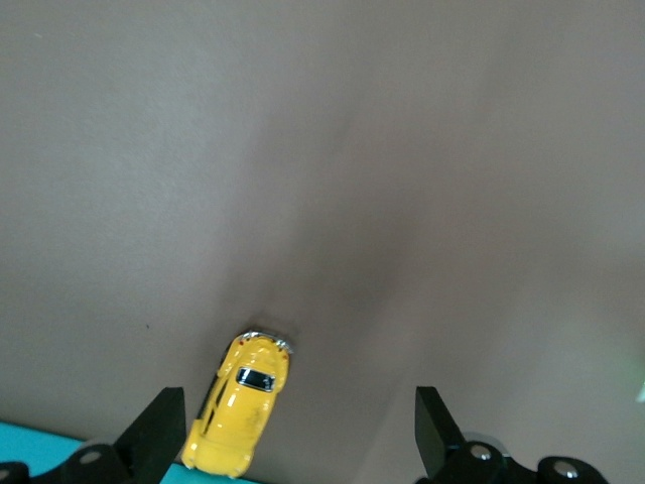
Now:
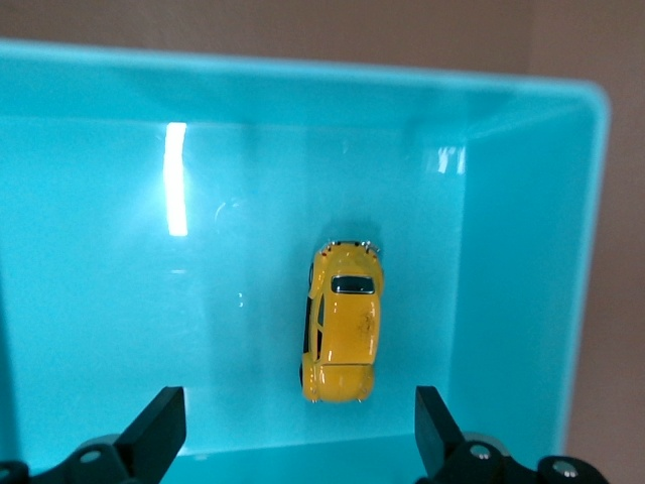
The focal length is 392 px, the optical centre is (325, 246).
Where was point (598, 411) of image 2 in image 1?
out of view
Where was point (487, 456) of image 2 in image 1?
on the gripper
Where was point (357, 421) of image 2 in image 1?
out of view
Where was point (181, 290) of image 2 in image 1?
out of view
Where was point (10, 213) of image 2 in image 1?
out of view
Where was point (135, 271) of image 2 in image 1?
out of view
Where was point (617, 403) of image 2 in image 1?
out of view
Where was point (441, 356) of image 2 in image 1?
out of view
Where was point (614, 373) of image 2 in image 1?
out of view
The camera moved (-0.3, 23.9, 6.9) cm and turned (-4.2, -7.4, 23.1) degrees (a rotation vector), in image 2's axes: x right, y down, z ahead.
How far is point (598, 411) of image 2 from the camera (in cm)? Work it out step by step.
Same point in image 1: out of view, so can't triangulate
Estimated depth ≈ 30.7 cm
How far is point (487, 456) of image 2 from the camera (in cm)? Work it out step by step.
Same point in image 1: it moves with the camera, so can't triangulate
Estimated depth ≈ 10.1 cm
